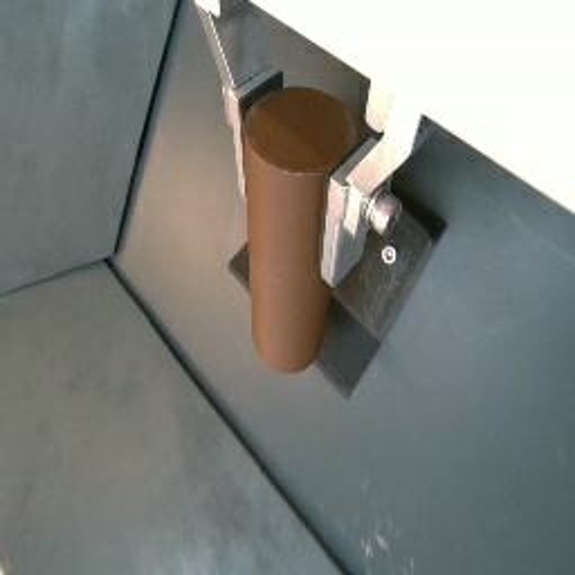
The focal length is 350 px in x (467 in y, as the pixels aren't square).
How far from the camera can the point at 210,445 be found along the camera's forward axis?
0.337 m

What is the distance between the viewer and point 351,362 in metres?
0.251

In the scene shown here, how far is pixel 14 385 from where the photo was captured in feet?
1.191

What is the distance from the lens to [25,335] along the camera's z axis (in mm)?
381

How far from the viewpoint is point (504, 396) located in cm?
22.7

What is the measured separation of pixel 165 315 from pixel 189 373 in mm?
55

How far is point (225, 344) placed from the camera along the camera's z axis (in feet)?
1.120

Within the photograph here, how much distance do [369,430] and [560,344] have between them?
13.4 centimetres

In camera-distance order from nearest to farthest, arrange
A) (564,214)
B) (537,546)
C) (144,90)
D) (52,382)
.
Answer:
(564,214) → (537,546) → (144,90) → (52,382)

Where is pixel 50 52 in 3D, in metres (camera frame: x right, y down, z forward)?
(-0.205, -0.156, 0.308)

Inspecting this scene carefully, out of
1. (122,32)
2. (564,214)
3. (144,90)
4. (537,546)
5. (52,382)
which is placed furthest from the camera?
(52,382)

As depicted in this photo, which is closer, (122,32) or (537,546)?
(537,546)

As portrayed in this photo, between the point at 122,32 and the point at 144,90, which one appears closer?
the point at 122,32

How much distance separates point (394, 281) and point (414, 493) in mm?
125

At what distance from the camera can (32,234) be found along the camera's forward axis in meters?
0.376

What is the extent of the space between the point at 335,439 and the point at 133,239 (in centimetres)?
26.7

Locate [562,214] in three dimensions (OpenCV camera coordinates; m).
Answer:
(0.162, -0.032, 0.200)

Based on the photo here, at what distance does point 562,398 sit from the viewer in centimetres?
21.2

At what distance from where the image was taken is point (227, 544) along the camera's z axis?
1.009ft

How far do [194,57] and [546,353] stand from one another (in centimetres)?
32.0

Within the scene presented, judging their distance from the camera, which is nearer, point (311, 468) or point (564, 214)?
point (564, 214)

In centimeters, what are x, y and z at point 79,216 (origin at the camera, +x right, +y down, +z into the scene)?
(-21.7, -5.7, 37.5)

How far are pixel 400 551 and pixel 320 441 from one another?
8.9cm
